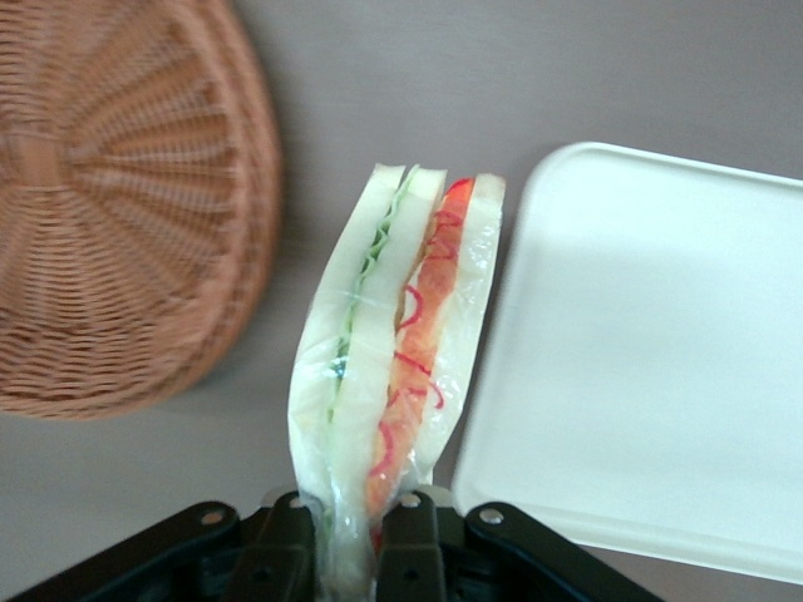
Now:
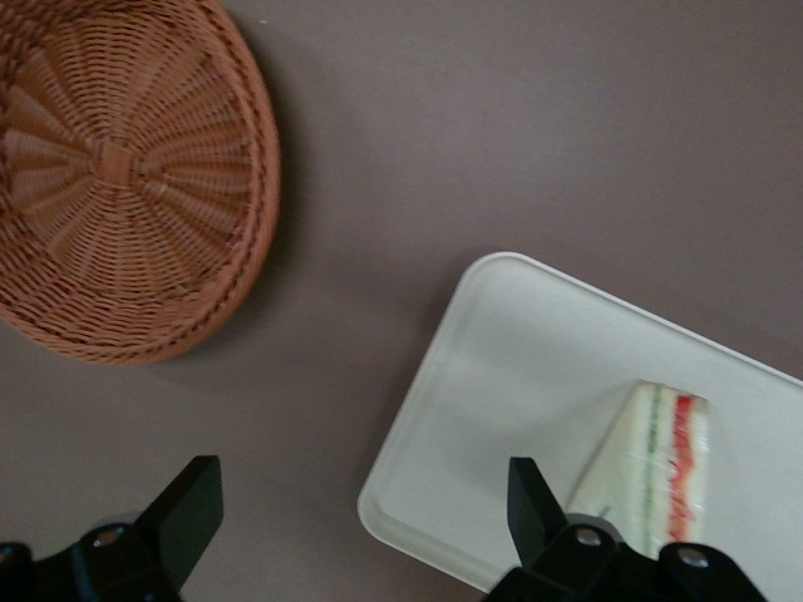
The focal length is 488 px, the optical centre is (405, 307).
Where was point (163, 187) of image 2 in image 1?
[111, 174]
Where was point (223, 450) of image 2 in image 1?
[277, 476]
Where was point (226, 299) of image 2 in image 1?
[240, 295]
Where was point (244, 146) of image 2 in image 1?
[205, 91]
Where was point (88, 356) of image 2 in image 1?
[82, 413]
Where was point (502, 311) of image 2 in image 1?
[582, 223]
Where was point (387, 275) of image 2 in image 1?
hidden
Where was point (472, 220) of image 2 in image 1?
[522, 115]
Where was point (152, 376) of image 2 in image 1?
[167, 414]
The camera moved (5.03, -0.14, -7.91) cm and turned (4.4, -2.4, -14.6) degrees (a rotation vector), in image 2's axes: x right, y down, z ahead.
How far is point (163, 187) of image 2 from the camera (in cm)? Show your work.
Match in image 1: (111, 174)
Lens distortion: small
Without the rotation = (111, 174) rotated by (-4.4, 2.4, 14.6) degrees = (180, 152)
Parallax in y = 152 - 187 = -35 px
Pixels from centre = 152 - 307 = -155 px
Depth = (focal length · move down - pixels from centre · move ahead) / parallax = (488 · (-0.14) - (-155) · (-7.91)) / (-35) = (-68.32 - 1226.05) / (-35) = -1294.37 / (-35) = 37.0 cm
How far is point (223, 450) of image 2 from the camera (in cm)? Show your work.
Match in image 1: (277, 476)
Lens distortion: small
Without the rotation = (277, 476) rotated by (-4.4, 2.4, 14.6) degrees = (252, 480)
Parallax in y = 480 - 450 = 30 px
Pixels from centre = 480 - 307 = 173 px
Depth = (focal length · move down - pixels from centre · move ahead) / parallax = (488 · (-0.14) - 173 · (-7.91)) / 30 = (-68.32 - (-1368.43)) / 30 = 1300.11 / 30 = 43.3 cm
